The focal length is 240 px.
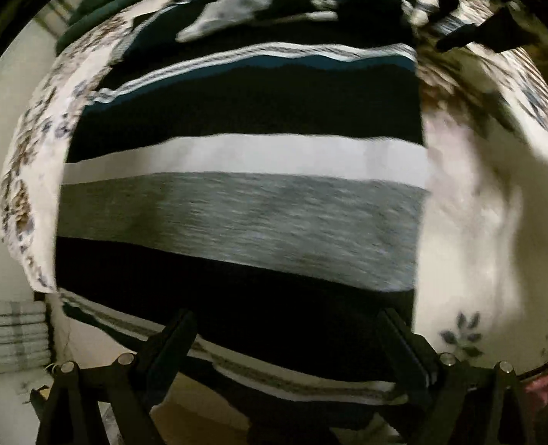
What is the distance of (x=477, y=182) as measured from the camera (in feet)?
0.430

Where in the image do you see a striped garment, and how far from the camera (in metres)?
(241, 212), 0.168 metres

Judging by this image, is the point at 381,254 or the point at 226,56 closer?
the point at 381,254

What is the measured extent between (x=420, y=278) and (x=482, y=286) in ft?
0.217

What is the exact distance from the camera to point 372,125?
0.483 feet

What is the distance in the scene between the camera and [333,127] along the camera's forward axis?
15.4 centimetres

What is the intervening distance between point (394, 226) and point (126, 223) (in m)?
0.229

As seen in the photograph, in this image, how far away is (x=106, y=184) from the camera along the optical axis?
0.203m

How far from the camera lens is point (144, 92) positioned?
0.691ft

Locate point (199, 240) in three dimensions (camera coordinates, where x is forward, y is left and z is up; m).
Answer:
(0.176, 0.058, -0.013)

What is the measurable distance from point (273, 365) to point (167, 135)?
21.1cm

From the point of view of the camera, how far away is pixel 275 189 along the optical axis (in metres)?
0.163

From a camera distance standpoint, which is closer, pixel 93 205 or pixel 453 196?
pixel 453 196

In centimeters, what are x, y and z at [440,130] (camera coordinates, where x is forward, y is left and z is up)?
(13.9, -12.8, 7.6)

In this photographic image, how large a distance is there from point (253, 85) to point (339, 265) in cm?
16.1

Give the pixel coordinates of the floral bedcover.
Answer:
(486, 220)

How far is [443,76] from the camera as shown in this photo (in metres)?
0.142

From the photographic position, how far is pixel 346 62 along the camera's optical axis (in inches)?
6.44
